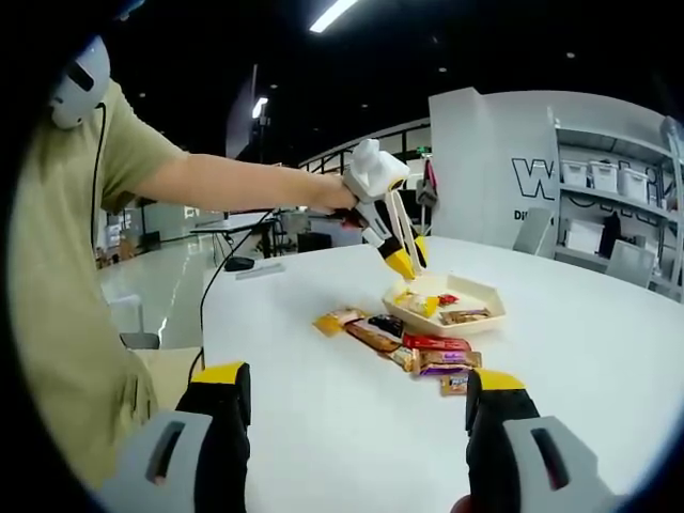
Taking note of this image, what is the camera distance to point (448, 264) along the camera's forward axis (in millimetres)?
661

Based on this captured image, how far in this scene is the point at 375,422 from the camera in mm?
161

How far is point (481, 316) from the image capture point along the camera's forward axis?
0.974 ft

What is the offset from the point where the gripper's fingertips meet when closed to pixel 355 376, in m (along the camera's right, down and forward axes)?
(-0.010, 0.065, 0.095)

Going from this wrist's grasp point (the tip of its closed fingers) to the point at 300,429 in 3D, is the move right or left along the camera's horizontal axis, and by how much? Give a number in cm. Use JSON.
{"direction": "left", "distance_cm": 5.7}

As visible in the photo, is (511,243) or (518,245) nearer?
(518,245)

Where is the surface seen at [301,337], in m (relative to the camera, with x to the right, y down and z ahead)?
(-0.072, 0.099, 0.295)

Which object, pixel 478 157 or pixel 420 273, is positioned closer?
pixel 420 273

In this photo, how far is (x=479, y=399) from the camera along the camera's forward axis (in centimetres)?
7.3

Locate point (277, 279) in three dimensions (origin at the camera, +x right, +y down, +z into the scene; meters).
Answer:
(-0.188, 0.035, 0.532)

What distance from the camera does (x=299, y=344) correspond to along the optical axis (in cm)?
27.8

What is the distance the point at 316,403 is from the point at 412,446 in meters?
0.097

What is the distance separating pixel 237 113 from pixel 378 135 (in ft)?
12.173

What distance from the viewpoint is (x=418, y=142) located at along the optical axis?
3323 mm

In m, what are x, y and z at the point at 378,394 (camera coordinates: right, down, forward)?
(0.024, 0.127, 0.195)

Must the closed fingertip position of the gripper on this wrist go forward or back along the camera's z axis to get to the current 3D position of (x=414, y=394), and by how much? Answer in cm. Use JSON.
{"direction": "forward", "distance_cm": 6.3}

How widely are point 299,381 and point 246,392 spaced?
140 mm

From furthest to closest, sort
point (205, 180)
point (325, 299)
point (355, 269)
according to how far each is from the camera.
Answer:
point (355, 269) > point (325, 299) > point (205, 180)

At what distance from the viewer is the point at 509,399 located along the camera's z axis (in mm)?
64

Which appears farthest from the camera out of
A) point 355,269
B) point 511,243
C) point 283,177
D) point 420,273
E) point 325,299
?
point 511,243

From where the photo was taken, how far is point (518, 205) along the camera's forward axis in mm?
2021

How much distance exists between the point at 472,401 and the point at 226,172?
0.347 meters

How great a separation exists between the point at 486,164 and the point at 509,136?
0.505 metres

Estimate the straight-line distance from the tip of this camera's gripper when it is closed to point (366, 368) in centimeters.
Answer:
12.4

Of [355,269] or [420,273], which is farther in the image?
[355,269]

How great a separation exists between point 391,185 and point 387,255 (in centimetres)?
9.8

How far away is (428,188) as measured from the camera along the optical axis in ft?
8.414
